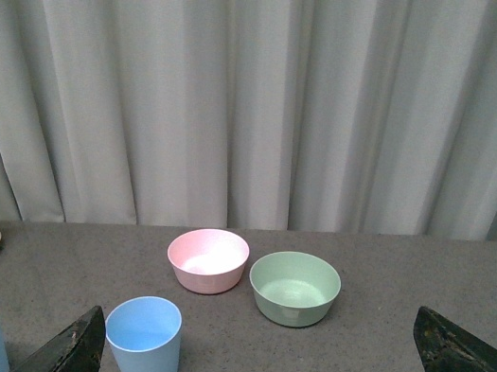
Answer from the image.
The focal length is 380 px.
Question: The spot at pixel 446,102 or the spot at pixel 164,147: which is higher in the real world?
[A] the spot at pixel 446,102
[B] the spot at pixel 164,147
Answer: [A]

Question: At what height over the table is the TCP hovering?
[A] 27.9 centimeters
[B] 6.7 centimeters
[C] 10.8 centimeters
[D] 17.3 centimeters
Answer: [A]

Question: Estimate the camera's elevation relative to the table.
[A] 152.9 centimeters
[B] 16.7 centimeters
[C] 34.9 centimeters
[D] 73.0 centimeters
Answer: [C]

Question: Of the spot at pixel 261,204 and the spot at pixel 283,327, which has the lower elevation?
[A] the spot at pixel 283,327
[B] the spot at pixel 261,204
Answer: [A]

